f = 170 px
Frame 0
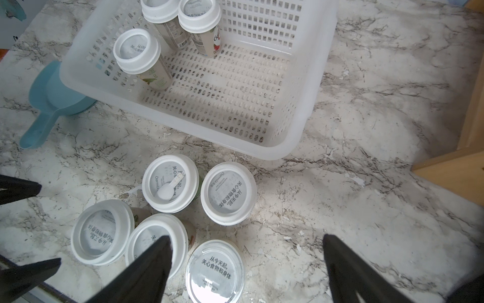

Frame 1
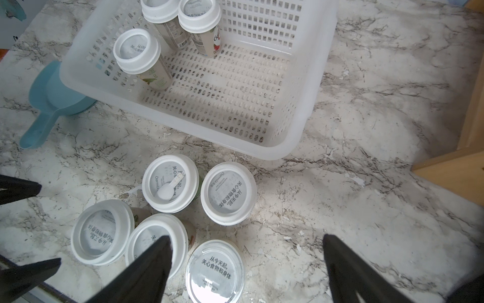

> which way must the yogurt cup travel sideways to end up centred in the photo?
Right.
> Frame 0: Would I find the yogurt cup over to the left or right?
Left.
